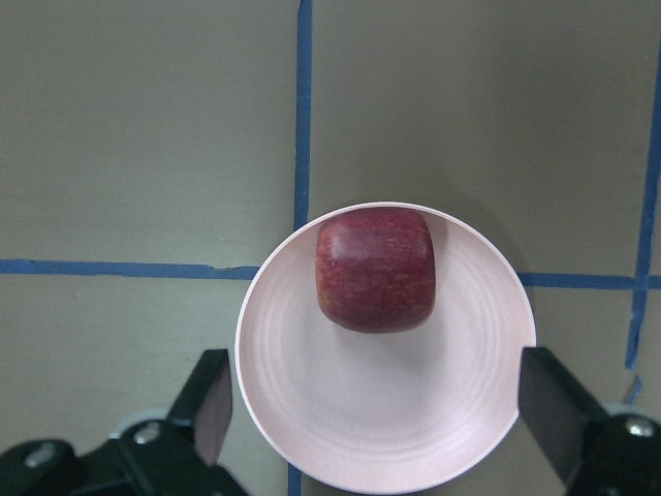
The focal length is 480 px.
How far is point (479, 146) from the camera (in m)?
0.33
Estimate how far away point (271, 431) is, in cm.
32.9
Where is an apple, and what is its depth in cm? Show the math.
Position in the image: (375, 271)
Endpoints: (375, 207), (375, 332)
Apparent size = 332 − 207 = 125 px
Actual size ≈ 7.1 cm
Distance = focal length × actual size / apparent size = 480 × 7.1 / 125 = 27.3 cm
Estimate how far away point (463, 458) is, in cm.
33.4
